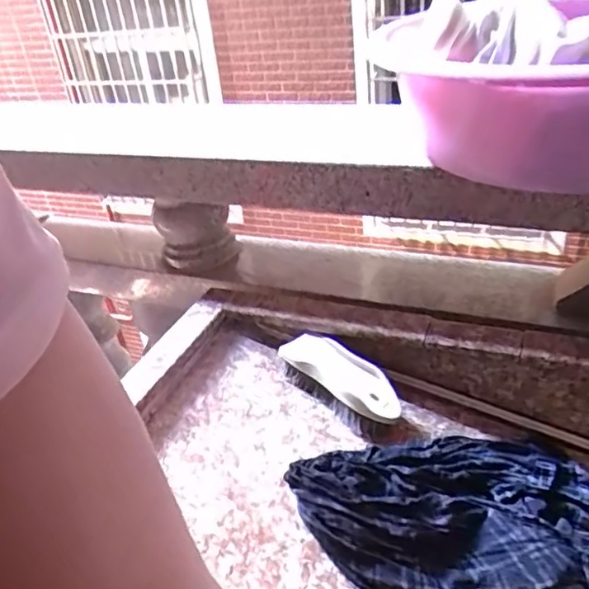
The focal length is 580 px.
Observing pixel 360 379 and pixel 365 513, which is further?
pixel 360 379

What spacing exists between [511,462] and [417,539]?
0.462 feet

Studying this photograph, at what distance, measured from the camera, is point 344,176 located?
0.576 m

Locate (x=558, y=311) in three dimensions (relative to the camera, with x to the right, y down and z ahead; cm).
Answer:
(28.7, 1.8, 63.5)

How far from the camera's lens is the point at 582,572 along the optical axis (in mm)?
431

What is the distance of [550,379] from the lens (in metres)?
0.571

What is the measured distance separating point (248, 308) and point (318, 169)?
0.180 meters

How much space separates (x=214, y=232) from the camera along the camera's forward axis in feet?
2.503

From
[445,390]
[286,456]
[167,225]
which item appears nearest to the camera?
[286,456]

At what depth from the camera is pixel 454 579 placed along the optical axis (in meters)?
0.435

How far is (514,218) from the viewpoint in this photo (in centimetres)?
53.1

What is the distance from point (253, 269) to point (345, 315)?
274 mm

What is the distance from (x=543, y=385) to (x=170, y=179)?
0.454 m

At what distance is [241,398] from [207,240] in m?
0.253

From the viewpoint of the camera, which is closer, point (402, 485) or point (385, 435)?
point (402, 485)

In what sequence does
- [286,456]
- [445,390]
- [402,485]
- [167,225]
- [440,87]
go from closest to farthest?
1. [440,87]
2. [402,485]
3. [286,456]
4. [445,390]
5. [167,225]

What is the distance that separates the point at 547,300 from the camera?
637 millimetres

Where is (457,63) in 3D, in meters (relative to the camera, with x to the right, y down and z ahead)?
(0.114, -0.162, 0.407)

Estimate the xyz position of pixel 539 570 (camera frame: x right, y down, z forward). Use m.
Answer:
(0.182, 0.205, 0.433)

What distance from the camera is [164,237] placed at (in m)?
0.786

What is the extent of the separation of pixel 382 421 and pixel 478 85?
313 mm

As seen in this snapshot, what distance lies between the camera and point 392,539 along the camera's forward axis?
44.2cm

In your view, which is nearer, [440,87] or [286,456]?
[440,87]
